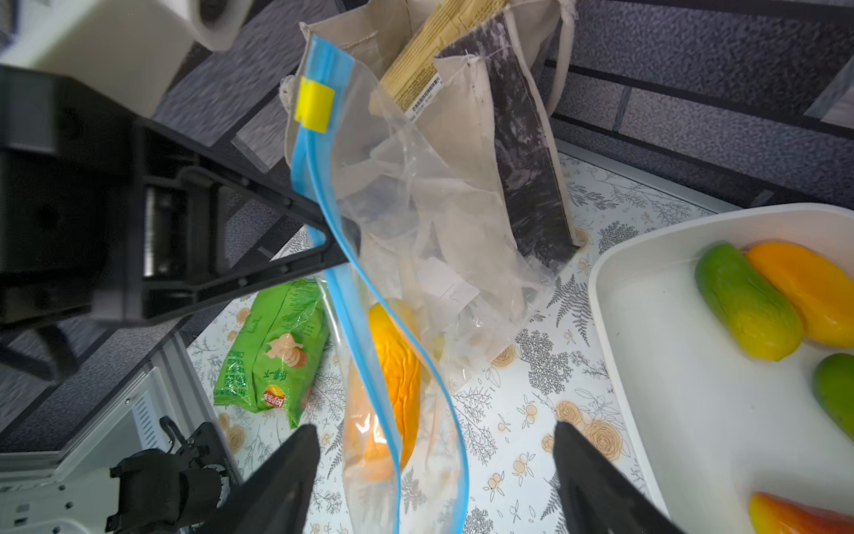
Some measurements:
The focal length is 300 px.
Given the wrist camera frame, should the end effector be moved up or down to point directly at the zipper at (302, 157)? -> up
how much further forward from the jaw tips to the zipper at (302, 157)
Report lengths in cm. A rough figure will do. -> approx. 7 centimeters
How far does the zipper at (302, 157) sit to either side of the jaws in cm? A rough figure will do. -> 6 centimeters left
